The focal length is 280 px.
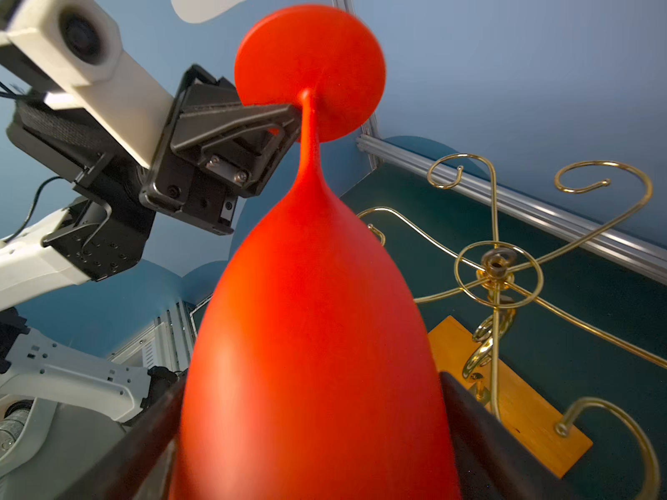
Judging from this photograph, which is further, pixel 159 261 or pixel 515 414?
pixel 159 261

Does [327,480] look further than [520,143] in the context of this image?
No

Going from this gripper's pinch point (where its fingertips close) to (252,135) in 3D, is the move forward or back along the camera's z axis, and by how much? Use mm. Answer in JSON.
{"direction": "forward", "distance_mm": 76}

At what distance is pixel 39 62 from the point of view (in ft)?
0.405

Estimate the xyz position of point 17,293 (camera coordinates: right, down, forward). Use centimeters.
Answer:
(-35.2, 4.6, 28.3)

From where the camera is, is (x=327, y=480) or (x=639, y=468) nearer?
(x=327, y=480)

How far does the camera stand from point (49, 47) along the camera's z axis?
0.117 meters

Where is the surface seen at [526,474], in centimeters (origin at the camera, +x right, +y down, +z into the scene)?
(4.0, 4.4, 6.6)

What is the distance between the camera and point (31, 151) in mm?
199

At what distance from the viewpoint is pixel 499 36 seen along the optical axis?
46.0cm

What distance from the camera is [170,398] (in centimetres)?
8.0

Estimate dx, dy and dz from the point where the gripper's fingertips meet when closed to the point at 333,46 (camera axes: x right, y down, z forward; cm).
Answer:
(0.8, -13.6, 3.3)

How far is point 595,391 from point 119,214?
631 mm

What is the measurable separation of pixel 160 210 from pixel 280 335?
17.7cm

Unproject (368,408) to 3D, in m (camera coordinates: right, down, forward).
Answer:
(0.007, 0.033, 0.065)

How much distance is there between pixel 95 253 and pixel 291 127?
24.6 centimetres

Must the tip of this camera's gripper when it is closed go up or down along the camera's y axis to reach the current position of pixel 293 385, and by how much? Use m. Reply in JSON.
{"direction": "up", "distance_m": 0.018}

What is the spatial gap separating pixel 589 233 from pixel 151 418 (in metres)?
0.633

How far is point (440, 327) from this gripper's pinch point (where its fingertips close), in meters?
0.484

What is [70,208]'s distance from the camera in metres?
0.265

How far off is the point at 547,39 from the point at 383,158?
439 millimetres

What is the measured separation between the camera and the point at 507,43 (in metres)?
0.458

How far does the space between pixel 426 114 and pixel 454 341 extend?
0.476 m

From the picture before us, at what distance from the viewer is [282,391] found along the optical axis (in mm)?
62

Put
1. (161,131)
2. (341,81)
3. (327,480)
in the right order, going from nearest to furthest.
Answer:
(327,480)
(341,81)
(161,131)

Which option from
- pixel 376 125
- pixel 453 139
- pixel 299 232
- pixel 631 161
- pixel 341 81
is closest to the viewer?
pixel 299 232

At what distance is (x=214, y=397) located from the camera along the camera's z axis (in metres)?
0.065
